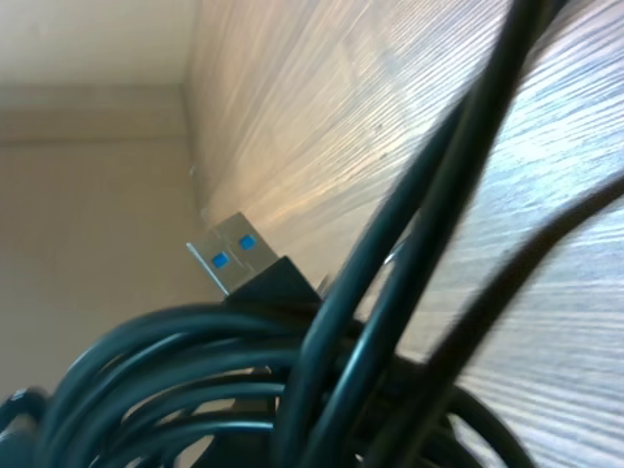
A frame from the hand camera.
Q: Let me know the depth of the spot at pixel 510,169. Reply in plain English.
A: Approximately 19.6 cm.
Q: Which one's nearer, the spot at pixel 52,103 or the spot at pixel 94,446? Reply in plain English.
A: The spot at pixel 94,446 sits closer.
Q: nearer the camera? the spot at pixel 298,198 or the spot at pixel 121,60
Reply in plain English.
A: Closer: the spot at pixel 298,198
